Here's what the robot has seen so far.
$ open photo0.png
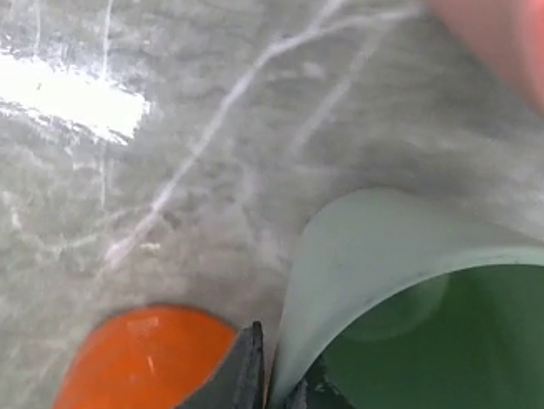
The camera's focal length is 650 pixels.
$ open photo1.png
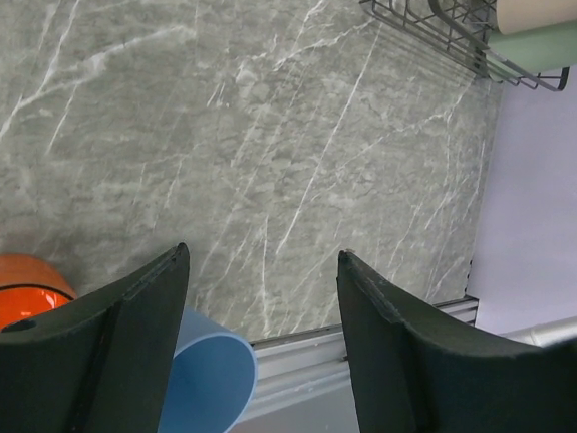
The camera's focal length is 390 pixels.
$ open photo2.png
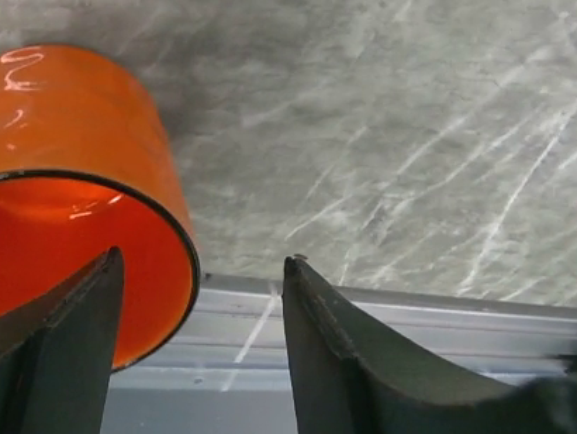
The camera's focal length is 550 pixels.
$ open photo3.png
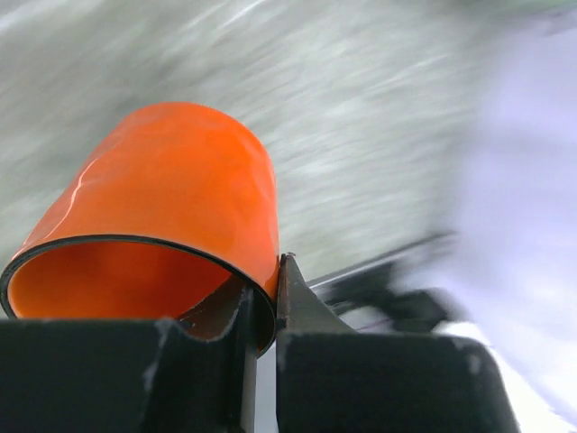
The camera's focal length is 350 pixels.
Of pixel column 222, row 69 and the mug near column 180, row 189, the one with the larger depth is pixel column 222, row 69.
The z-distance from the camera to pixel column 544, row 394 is 70.7 cm.
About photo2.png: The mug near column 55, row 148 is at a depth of 13.4 cm.
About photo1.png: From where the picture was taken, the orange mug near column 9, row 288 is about 21.8 cm away.
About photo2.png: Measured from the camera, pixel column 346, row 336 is 9.3 cm away.
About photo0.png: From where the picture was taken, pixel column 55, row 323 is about 27.4 cm away.
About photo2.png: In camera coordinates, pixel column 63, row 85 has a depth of 16.3 cm.
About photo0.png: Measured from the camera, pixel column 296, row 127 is 25.0 cm away.
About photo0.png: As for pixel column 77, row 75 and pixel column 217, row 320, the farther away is pixel column 217, row 320.
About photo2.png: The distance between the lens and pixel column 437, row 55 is 24.2 cm.
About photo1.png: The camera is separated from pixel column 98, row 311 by 8.4 cm.
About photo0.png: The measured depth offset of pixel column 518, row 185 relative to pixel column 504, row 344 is 8.5 cm.
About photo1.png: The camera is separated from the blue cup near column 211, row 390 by 31.0 cm.
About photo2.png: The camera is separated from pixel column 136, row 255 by 20.4 cm.
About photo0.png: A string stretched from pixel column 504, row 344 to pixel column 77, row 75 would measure 17.0 cm.
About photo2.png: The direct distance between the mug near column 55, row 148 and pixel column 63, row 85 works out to 3.9 cm.
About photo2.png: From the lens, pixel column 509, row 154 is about 29.7 cm away.
